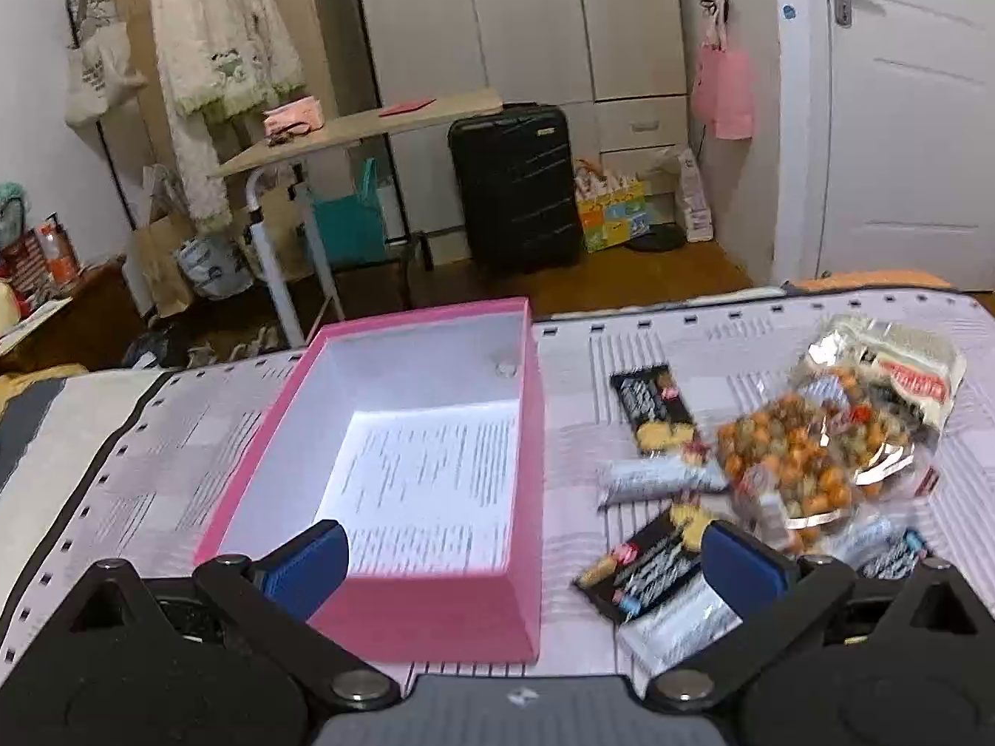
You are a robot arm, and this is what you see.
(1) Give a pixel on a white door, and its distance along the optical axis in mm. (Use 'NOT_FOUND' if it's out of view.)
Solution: x=919, y=117, 1061 millimetres
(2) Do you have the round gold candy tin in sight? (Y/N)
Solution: N
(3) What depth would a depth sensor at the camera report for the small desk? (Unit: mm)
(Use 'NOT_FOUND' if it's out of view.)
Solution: 907
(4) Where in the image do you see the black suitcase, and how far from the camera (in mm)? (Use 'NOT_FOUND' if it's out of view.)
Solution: x=517, y=188, 1561 millimetres
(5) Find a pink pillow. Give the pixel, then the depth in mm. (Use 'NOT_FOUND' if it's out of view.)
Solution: NOT_FOUND
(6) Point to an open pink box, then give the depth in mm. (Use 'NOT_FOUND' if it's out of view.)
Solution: x=432, y=605, 280 millimetres
